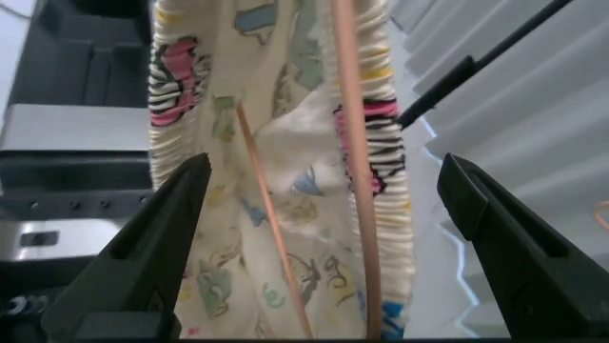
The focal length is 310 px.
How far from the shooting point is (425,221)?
1.39 meters

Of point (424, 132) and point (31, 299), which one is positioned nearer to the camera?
point (31, 299)

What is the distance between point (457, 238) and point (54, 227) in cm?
146.8

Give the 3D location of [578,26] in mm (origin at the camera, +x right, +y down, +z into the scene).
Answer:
(944, -494, 1031)

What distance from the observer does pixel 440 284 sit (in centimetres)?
128.0

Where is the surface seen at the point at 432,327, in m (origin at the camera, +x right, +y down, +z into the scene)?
(0.513, 0.608, 1.188)

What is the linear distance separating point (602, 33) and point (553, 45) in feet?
0.48

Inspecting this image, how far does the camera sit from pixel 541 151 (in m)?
1.10

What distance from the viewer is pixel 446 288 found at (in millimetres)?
1280

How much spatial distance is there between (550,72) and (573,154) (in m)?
0.31

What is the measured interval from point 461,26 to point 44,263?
1.74 m

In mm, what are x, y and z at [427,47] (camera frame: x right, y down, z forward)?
(682, -670, 1646)

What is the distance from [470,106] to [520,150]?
0.33m

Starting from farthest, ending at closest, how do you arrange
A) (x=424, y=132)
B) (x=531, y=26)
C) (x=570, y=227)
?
(x=424, y=132), (x=570, y=227), (x=531, y=26)

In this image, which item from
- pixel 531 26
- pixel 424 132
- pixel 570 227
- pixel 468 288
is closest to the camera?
pixel 531 26

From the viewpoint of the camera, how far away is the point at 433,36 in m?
1.61

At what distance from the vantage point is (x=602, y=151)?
933mm

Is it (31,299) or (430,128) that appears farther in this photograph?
(430,128)

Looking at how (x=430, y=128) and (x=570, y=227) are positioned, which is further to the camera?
(x=430, y=128)

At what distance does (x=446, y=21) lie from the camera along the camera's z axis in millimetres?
1538

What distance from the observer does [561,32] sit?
3.539 feet

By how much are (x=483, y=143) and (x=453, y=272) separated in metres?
0.58

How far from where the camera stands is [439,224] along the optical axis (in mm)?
1407
